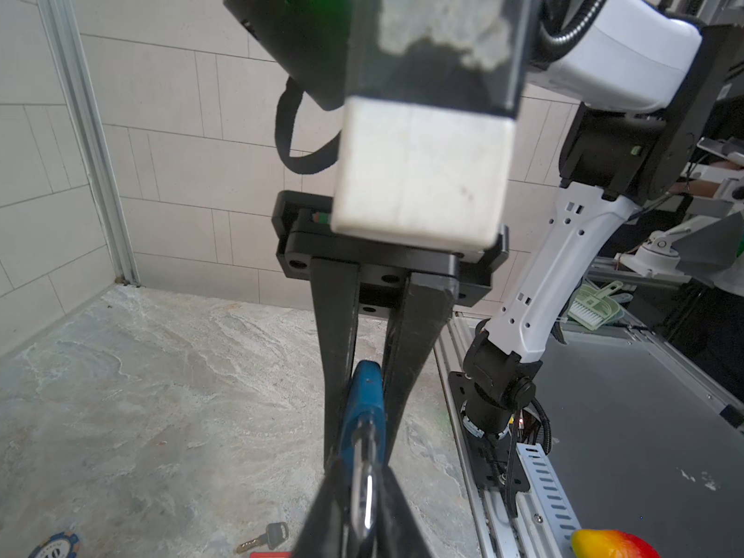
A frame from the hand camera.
1. The gripper tips — how far from the key at (275, 533)? I need it in m.
0.326 m.
